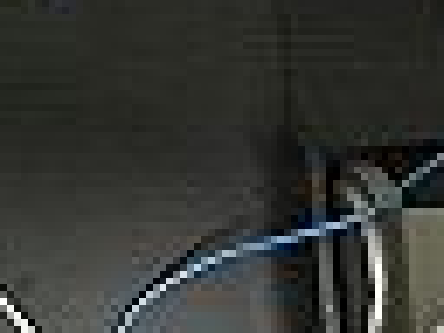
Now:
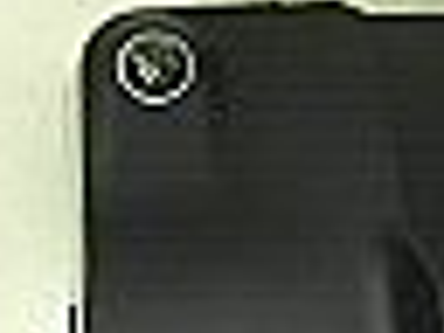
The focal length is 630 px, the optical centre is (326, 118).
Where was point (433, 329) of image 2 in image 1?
[302, 195]
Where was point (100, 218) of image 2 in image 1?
out of view
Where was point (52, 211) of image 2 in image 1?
out of view
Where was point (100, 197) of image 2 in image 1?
out of view
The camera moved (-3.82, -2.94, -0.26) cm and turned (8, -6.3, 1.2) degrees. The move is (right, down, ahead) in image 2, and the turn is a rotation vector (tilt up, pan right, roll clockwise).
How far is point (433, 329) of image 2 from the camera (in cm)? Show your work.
In image 1: (302, 195)
Lens distortion: small
Corrected for the turn = (302, 195) rotated by (-8, 6.3, -1.2) degrees = (374, 287)
Shift in x = 374 - 433 = -59 px
Pixels from centre = 374 - 326 = 48 px
Depth = (focal length × move right - pixels from centre × move ahead) / shift = (630 × (-3.82) - 48 × (-0.26)) / (-59) = (-2406.6 - (-12.48)) / (-59) = -2394.12 / (-59) = 40.6 cm
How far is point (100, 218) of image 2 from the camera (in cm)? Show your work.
In image 1: out of view, so can't triangulate
Depth ≈ 41.9 cm
